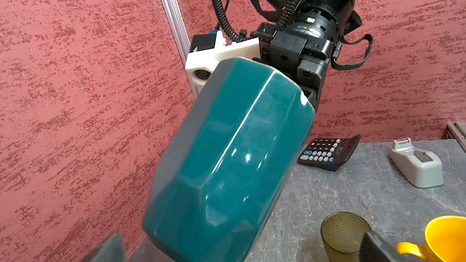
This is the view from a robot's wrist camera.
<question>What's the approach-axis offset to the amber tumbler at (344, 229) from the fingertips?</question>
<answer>About 20.8 centimetres along the axis.</answer>
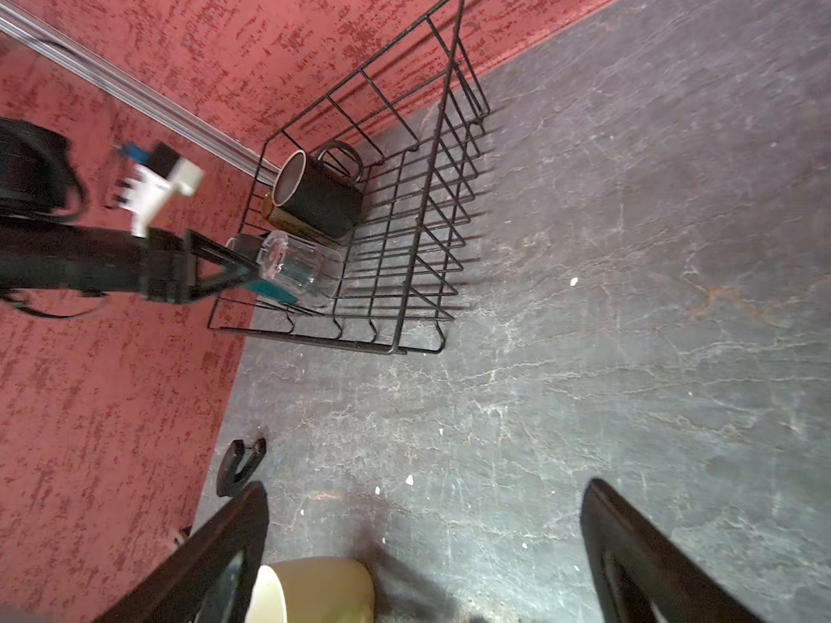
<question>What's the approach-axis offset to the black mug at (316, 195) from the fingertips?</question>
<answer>About 41.8 centimetres along the axis.</answer>
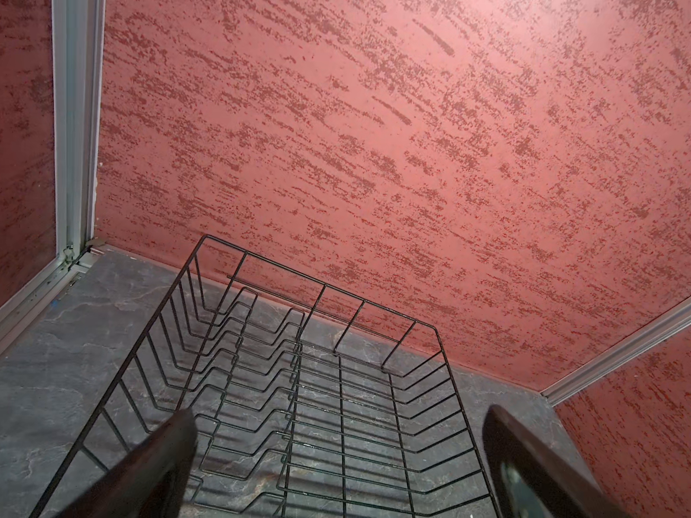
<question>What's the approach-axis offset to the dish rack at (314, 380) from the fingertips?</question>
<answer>About 29.1 centimetres along the axis.</answer>
